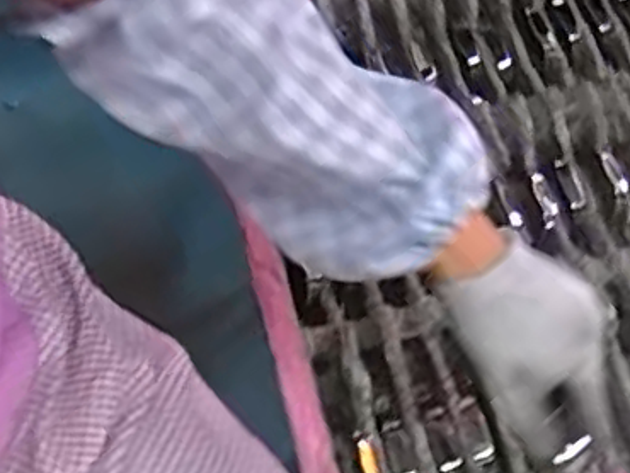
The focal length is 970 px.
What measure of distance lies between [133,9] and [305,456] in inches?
14.12

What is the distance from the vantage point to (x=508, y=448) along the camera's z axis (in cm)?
72.6

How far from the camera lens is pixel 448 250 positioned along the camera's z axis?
50.1cm

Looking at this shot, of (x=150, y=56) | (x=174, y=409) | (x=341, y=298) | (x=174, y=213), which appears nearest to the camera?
(x=150, y=56)

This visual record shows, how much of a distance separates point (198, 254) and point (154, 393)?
2.637 feet

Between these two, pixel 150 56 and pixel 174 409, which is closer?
pixel 150 56

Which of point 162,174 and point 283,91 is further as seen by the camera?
point 162,174

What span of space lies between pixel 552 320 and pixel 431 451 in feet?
0.87

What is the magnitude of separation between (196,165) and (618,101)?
63.4 centimetres

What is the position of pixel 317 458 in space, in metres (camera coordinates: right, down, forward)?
(0.003, 0.159, 0.698)

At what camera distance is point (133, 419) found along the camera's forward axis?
53.5cm

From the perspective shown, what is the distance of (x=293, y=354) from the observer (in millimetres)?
725

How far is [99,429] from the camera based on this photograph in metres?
0.52

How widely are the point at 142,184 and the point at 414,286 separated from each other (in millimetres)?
675

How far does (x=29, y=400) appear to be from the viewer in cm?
52.0

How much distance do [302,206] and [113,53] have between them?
4.97 inches

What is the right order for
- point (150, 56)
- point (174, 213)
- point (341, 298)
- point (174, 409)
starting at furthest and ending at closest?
point (174, 213)
point (341, 298)
point (174, 409)
point (150, 56)

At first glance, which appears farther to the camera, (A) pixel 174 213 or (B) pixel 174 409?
(A) pixel 174 213

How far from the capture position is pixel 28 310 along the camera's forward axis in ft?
1.79

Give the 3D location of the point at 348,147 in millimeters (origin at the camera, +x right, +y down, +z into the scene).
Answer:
(17, -45, 491)

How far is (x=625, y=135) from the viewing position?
33.93 inches

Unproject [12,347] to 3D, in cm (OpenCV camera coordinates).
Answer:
(-15.4, 5.7, 51.9)

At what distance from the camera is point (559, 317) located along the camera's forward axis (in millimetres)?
493
